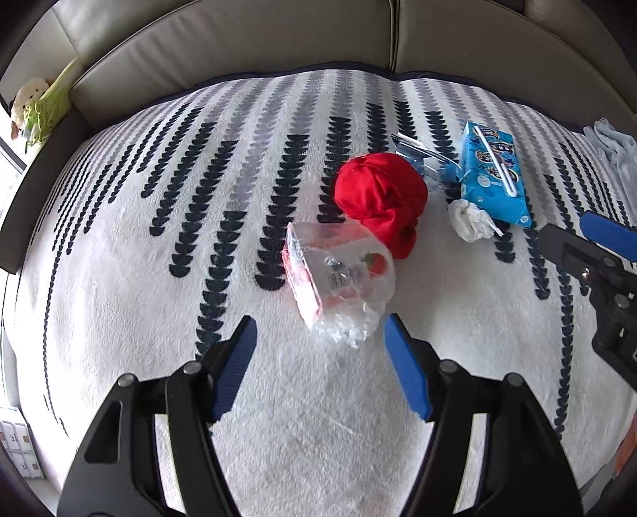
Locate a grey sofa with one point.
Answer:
[239,36]

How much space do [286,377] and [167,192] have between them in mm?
244

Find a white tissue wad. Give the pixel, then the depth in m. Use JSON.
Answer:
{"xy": [469, 218], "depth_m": 0.189}

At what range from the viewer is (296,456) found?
0.494 ft

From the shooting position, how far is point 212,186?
0.804 feet

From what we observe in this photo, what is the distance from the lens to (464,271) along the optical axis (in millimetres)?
199

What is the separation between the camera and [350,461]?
0.489ft

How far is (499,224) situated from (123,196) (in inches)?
18.78

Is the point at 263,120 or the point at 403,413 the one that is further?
the point at 263,120

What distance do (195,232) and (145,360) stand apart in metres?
0.143

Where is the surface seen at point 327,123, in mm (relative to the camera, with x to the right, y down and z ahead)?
(10, -169, 271)

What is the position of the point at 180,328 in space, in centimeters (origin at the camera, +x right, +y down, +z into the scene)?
(-12.8, 6.5, 19.2)

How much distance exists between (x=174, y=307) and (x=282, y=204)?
14.4 cm

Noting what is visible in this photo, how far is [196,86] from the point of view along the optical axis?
0.396m

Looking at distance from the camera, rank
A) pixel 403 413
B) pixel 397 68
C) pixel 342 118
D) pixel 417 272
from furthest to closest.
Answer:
pixel 397 68 > pixel 342 118 > pixel 417 272 > pixel 403 413

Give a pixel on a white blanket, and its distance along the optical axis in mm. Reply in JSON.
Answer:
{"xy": [119, 278], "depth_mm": 211}

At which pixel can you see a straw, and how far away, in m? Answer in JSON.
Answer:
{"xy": [493, 155], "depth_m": 0.191}

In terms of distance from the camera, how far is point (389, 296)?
0.163 metres

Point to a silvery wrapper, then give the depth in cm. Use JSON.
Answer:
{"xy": [417, 153], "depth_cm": 19.4}

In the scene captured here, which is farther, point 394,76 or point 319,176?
point 394,76

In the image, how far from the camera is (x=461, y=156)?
0.235 metres

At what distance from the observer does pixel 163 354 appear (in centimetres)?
18.4
